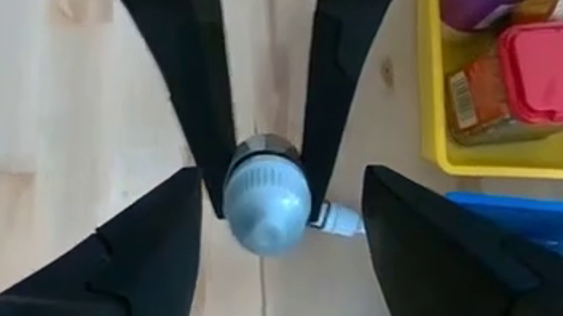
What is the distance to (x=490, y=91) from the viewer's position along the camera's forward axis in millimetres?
265

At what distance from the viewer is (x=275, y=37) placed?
0.323m

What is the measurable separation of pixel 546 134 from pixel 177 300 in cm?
26.9

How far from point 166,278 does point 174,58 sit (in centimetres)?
5.8

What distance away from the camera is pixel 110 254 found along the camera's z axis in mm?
69

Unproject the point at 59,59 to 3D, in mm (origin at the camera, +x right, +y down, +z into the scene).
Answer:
(-138, -61, 309)

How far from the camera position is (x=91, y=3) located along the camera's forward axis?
0.316 m

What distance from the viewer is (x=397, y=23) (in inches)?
13.01

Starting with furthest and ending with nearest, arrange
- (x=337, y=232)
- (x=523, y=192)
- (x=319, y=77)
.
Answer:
(x=523, y=192) → (x=337, y=232) → (x=319, y=77)

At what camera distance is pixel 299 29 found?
1.066ft

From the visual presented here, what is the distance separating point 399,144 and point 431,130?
0.142 ft

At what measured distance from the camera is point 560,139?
318mm

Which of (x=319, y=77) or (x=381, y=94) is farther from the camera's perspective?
(x=381, y=94)

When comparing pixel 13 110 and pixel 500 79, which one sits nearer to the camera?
pixel 500 79

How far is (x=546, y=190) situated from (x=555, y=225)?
4.9 cm

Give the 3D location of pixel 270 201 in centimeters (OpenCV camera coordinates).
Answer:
(-0.2, 0.8, 10.1)

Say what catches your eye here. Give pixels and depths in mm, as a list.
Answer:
- yellow tray (544,147): 317 mm

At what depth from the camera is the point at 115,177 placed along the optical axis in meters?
0.303
